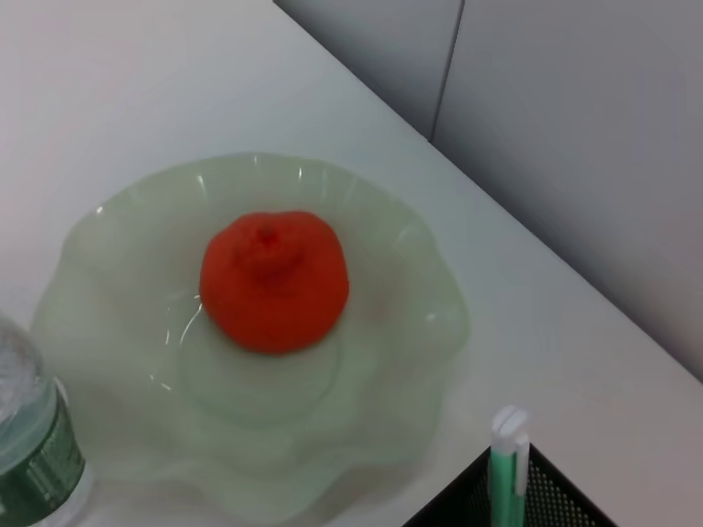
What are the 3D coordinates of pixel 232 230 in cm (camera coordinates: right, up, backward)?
(-6.7, 1.9, -35.3)

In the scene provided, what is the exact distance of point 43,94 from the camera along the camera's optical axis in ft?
1.674

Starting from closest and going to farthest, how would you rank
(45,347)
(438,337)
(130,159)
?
1. (45,347)
2. (438,337)
3. (130,159)

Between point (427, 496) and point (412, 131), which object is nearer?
point (427, 496)

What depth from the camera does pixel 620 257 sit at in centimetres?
45.1

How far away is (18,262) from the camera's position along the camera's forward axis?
41.0 cm

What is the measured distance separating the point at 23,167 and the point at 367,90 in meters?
0.265

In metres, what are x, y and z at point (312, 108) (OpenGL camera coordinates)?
(-0.037, 0.125, -0.529)

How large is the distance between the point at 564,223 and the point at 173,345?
0.921 feet

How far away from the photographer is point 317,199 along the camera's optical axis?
1.348ft

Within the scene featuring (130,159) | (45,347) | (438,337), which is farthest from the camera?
(130,159)

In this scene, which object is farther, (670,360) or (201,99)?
(201,99)

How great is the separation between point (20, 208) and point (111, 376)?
15.6 cm

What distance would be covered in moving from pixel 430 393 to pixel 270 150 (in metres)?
0.225

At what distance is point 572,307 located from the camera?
42.9 cm

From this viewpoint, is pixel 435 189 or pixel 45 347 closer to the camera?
pixel 45 347

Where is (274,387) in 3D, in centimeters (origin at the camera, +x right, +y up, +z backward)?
(-4.7, -6.7, -36.8)

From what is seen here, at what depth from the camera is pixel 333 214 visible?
40.8 centimetres

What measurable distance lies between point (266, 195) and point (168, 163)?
104 mm

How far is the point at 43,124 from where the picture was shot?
19.26 inches

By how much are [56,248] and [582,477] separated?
337 millimetres

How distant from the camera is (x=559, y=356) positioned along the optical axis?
403 millimetres

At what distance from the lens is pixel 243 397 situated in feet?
1.190
